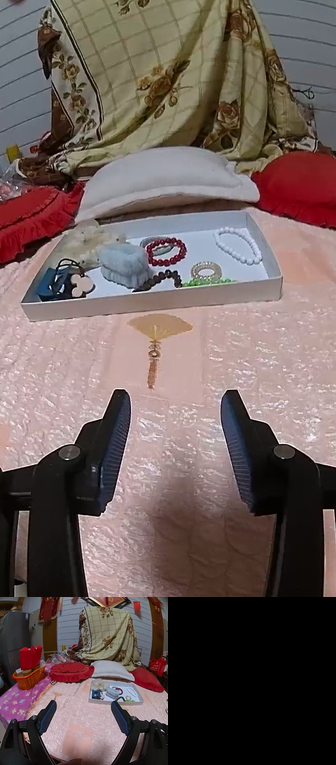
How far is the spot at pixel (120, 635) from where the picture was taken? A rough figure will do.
Roughly 0.93 m.
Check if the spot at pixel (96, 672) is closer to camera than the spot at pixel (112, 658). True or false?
True
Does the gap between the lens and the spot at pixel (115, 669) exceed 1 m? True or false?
False
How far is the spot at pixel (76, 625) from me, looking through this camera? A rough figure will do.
Close to 1.13 m.
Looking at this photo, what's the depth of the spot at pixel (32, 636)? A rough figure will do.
That's 1.30 m.
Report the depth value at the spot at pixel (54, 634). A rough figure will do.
Depth: 1.23 m.
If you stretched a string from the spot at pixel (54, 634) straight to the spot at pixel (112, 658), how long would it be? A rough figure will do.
1.11 m or so.
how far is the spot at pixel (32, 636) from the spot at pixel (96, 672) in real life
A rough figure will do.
Just about 1.69 m.
